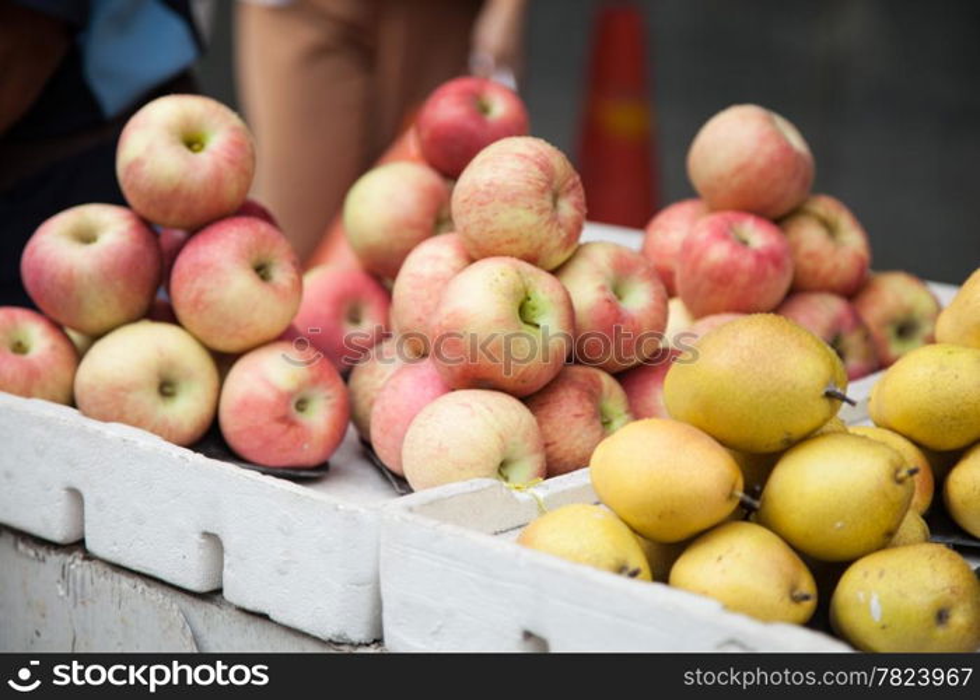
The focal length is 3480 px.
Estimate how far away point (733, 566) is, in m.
1.726
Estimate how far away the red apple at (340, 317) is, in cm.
206.1
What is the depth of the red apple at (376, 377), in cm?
200.5
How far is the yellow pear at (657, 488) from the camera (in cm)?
174.8
